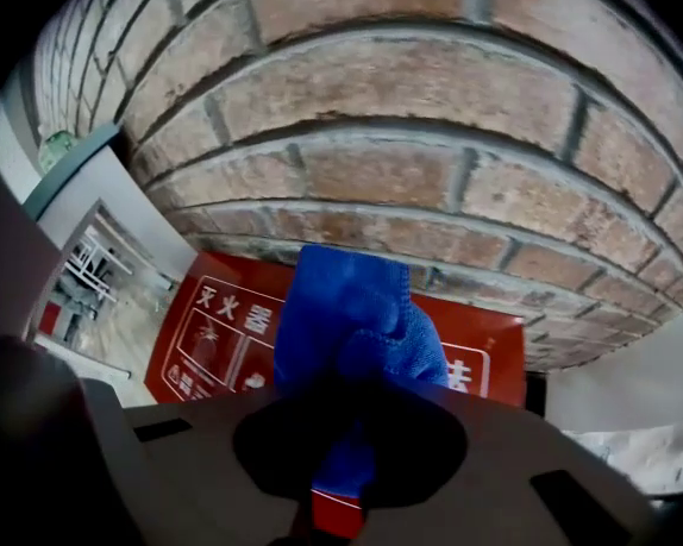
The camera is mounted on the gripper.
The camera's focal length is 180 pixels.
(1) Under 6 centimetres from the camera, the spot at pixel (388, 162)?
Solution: Nope.
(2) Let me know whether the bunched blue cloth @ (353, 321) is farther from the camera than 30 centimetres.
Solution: Nope.
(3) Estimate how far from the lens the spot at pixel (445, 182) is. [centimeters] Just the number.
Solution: 10
